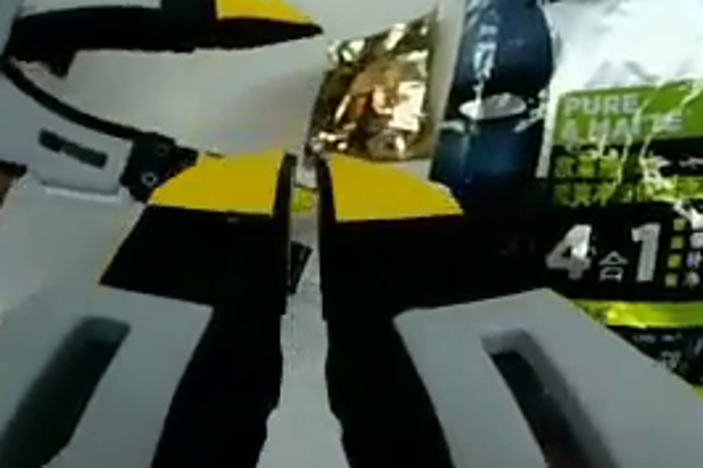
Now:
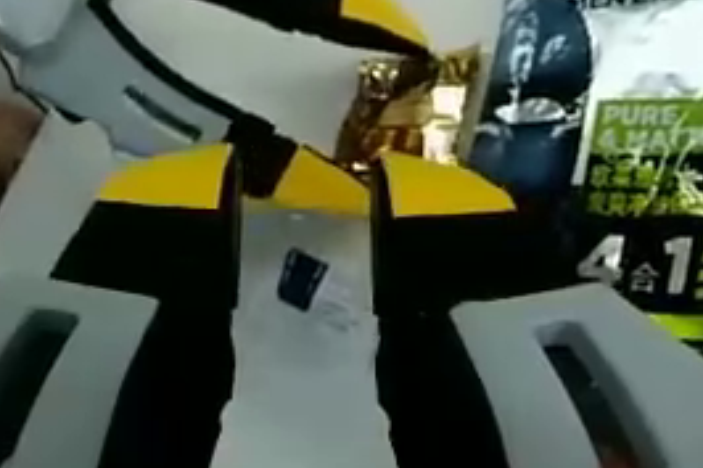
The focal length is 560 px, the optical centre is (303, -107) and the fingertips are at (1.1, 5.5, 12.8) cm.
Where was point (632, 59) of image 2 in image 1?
[593, 50]
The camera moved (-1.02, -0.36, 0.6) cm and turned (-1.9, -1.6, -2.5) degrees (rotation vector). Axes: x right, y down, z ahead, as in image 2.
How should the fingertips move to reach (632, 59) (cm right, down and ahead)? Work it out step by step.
Match in image 1: (593, 50)
Lens distortion: too large to triangulate
Estimated depth ~ 15.0 cm
Right of the camera ~ 10.5 cm
Down from the camera ~ 5.3 cm
From the fingertips = (right, down, depth) - fingertips = (10.5, 5.3, 15.0) - (1.1, 5.5, 12.8) = (9.4, -0.2, 2.2) cm
Would the fingertips close on that exact spot? no
